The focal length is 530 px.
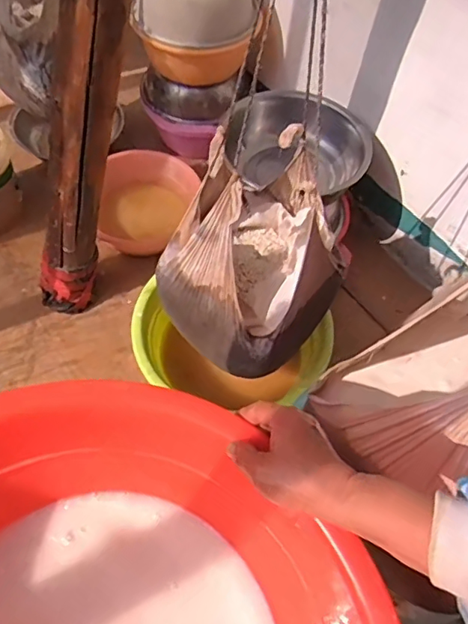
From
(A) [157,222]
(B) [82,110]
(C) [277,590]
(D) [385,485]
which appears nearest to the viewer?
(D) [385,485]

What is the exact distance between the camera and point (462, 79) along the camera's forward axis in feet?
3.812

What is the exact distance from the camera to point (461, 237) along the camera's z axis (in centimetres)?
137.0

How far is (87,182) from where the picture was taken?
3.702ft

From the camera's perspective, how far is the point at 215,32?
135.4cm

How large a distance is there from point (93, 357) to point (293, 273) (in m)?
0.656

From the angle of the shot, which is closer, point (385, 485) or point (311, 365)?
point (385, 485)

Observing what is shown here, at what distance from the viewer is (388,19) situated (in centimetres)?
122.7

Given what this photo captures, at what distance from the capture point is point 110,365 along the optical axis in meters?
1.419

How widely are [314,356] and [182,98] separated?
87.9cm

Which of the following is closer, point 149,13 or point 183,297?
point 183,297

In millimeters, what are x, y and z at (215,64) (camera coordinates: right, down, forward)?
(-52, -681, 1428)

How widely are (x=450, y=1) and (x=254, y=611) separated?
3.725ft

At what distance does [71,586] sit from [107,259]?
3.655 feet

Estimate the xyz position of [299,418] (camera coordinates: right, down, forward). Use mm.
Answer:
(50, 80, 411)

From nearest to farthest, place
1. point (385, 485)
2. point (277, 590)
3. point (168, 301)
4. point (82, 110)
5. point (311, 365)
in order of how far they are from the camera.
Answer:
point (385, 485), point (277, 590), point (82, 110), point (168, 301), point (311, 365)

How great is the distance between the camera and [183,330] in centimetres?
112.6

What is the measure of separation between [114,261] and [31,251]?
0.253 m

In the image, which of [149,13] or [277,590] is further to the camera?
[149,13]

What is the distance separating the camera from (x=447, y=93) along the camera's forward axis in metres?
1.213

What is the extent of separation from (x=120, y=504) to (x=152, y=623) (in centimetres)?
10.9

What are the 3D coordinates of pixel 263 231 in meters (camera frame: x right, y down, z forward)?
(0.062, -0.171, 1.106)

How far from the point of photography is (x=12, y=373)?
136.6 centimetres
